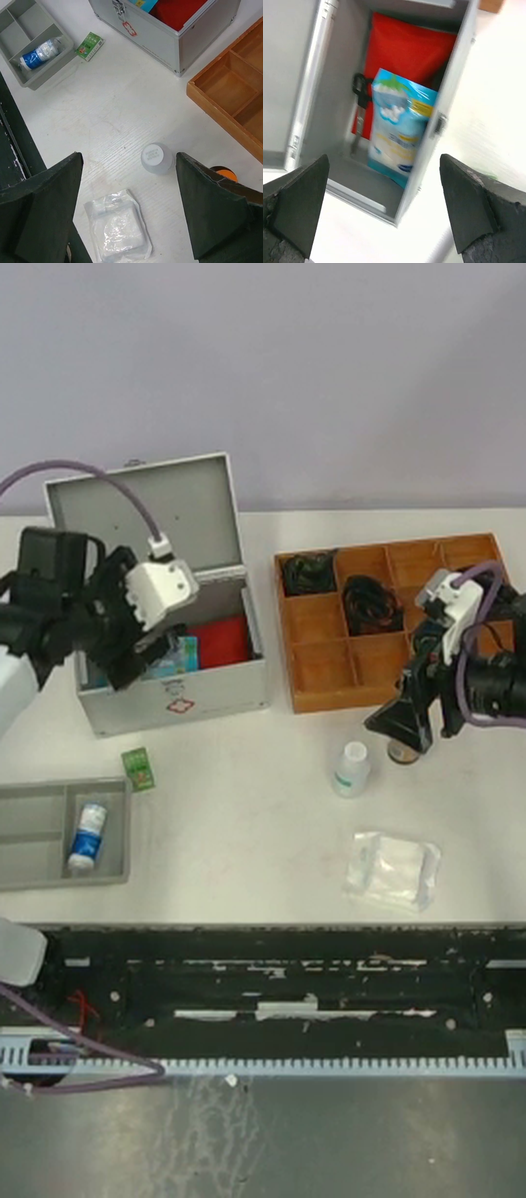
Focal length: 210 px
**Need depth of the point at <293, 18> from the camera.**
25.6 cm.

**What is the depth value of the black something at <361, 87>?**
32.1 cm.

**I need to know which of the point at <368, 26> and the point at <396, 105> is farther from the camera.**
The point at <368, 26>.

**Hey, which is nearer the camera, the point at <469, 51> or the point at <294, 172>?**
The point at <294, 172>.

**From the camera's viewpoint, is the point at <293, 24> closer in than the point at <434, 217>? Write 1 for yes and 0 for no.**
1

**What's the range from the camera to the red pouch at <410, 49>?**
27.0 cm.

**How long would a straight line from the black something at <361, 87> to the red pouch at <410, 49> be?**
9.5 cm.

